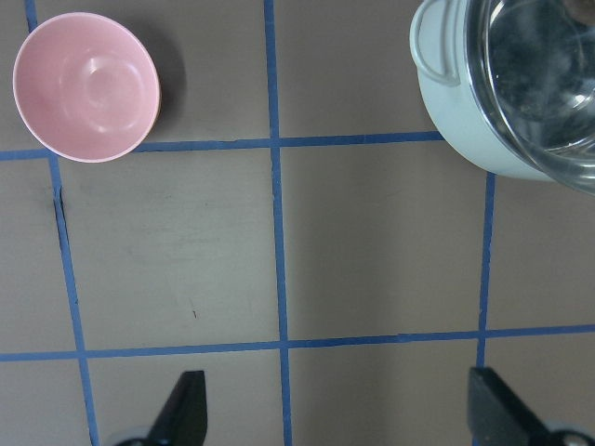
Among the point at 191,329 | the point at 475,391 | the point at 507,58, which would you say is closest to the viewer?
the point at 475,391

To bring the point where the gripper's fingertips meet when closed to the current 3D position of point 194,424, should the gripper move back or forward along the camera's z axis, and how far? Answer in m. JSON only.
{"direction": "back", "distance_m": 0.029}

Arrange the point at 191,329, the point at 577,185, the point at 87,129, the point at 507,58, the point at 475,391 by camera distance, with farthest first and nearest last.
the point at 191,329, the point at 87,129, the point at 507,58, the point at 577,185, the point at 475,391

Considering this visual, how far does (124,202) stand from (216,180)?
105 millimetres

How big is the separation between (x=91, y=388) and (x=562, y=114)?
0.607 meters

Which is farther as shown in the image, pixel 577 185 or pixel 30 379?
pixel 30 379

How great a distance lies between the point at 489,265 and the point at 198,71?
39.2 centimetres

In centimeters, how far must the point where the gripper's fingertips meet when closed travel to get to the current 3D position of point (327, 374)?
38.6

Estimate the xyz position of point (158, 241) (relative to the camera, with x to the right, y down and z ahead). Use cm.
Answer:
(-16.2, 2.1, 48.6)

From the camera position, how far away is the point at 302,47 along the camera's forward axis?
0.450 metres

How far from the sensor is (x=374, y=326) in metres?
0.514

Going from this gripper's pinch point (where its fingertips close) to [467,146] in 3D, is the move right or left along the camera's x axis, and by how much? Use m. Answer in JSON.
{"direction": "right", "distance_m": 0.146}

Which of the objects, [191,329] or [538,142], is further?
[191,329]

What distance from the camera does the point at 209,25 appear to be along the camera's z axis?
44.2 centimetres

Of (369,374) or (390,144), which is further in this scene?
(369,374)

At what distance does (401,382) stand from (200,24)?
46.8 centimetres

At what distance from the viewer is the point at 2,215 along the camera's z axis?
0.475 metres

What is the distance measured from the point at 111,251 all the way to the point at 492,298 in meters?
0.446

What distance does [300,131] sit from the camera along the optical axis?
466 mm

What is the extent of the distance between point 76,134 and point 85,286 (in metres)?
0.174

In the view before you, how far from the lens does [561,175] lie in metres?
0.357

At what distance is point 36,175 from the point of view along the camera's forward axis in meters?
0.467

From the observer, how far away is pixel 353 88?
45.9 centimetres

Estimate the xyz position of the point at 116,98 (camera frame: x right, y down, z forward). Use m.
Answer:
(-0.194, -0.129, 0.451)

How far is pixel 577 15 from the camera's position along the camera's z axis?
410mm

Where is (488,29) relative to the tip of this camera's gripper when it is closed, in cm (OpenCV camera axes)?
(13.7, -21.2, 18.0)

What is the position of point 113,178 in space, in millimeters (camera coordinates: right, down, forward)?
(-205, -48, 471)
